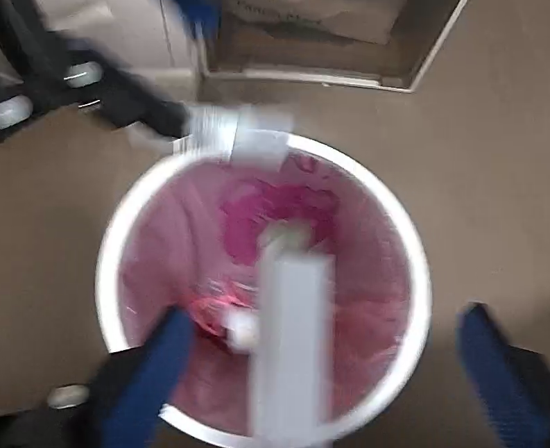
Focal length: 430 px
Question: Say which is more distant from the camera: the spot at (341, 309) or the spot at (358, 167).
A) the spot at (358, 167) B) the spot at (341, 309)
Answer: B

Question: What's the camera's distance to the spot at (376, 58)?
A) 0.377 m B) 1.378 m C) 0.720 m D) 0.197 m
Answer: C

Question: whats closer to the camera the spot at (74, 81) or the spot at (368, 412)
A) the spot at (368, 412) B) the spot at (74, 81)
Answer: B

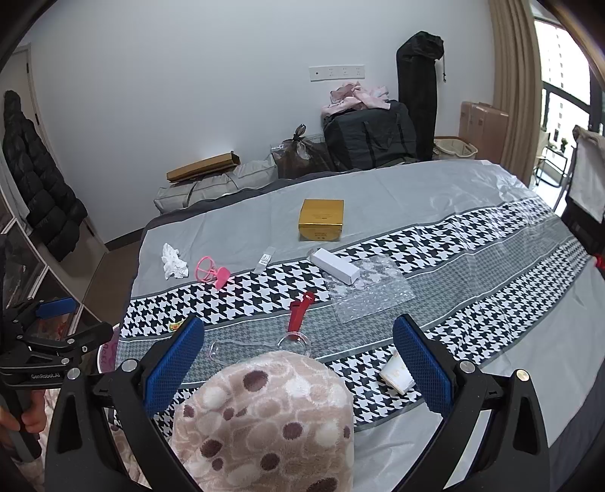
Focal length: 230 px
Question: Say which is more distant from the camera: the spot at (418, 321) or the spot at (209, 220).
A) the spot at (418, 321) B) the spot at (209, 220)
Answer: B

Question: What's the camera's distance to the spot at (205, 121)?
A) 1.139 m B) 0.807 m
Answer: A

Question: whats closer to the camera the spot at (363, 391) or the spot at (225, 310)
A) the spot at (363, 391) B) the spot at (225, 310)
Answer: A

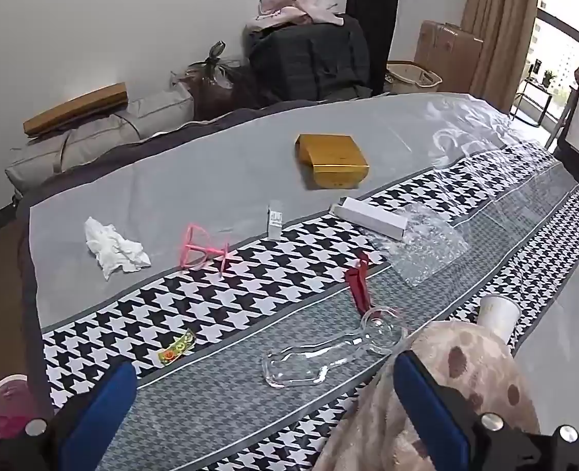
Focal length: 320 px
Question: Say which is more distant from the camera: the spot at (275, 301) or the spot at (378, 260).
A) the spot at (378, 260) B) the spot at (275, 301)
Answer: A

Question: What's the camera's distance to the spot at (39, 112)?
A) 0.904 m B) 3.624 m C) 1.810 m D) 7.256 m
Answer: A

Question: whats closer to the camera the spot at (312, 14) or the spot at (130, 133)
A) the spot at (312, 14) B) the spot at (130, 133)
Answer: B

